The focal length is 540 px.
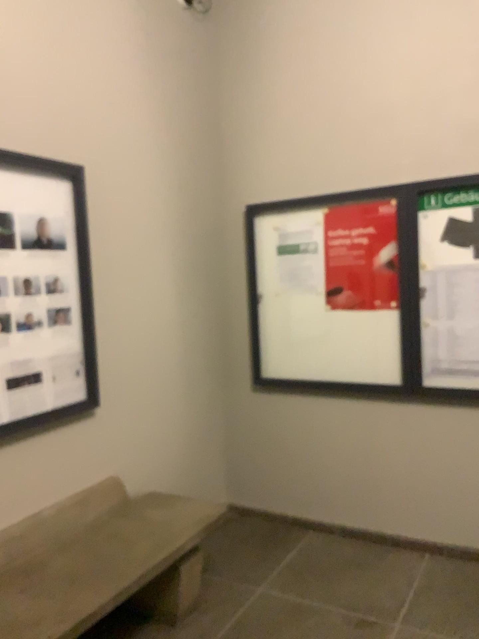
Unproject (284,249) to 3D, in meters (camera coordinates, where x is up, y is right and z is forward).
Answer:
(0.38, 0.28, 3.25)

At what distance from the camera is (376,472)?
3.07 meters

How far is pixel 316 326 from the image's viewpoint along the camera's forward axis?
3189mm

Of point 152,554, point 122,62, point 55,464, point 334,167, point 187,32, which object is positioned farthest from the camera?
point 187,32

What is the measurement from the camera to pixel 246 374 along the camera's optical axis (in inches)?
135

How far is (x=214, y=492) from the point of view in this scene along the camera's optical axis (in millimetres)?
3539

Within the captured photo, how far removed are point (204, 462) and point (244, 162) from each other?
1923 millimetres

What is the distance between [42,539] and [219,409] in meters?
1.51

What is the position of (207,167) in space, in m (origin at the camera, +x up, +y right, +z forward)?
(0.94, -0.20, 3.49)

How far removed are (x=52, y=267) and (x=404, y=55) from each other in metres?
2.09

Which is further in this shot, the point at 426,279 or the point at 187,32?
the point at 187,32

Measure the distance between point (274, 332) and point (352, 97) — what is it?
142cm

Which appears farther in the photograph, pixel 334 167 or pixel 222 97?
pixel 222 97

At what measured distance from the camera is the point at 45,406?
234 cm

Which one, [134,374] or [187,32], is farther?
[187,32]

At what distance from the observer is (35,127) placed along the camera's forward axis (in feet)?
7.58

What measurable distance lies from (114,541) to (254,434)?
4.43 feet

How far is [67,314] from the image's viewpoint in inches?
96.8

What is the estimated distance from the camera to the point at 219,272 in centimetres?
350

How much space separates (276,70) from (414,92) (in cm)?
84

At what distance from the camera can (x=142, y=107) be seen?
9.63ft

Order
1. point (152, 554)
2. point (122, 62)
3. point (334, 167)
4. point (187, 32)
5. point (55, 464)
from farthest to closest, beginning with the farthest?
point (187, 32) > point (334, 167) > point (122, 62) > point (55, 464) > point (152, 554)

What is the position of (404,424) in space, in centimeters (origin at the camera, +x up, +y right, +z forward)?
(-62, 91, 297)
